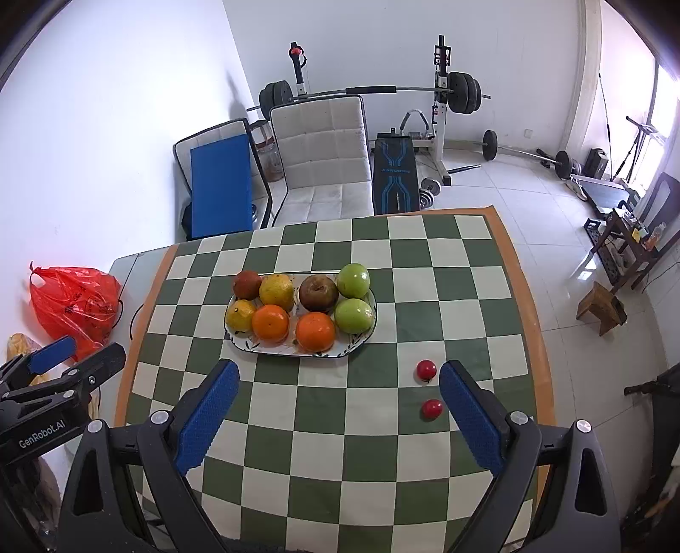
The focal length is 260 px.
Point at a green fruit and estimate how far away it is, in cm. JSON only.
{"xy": [352, 281], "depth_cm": 40.9}
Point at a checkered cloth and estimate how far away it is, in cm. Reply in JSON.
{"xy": [324, 456], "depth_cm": 33.2}
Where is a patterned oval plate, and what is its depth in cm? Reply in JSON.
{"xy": [244, 340], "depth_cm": 43.7}
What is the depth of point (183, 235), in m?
1.113
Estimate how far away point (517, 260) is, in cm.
45.8
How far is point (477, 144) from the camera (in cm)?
190.0
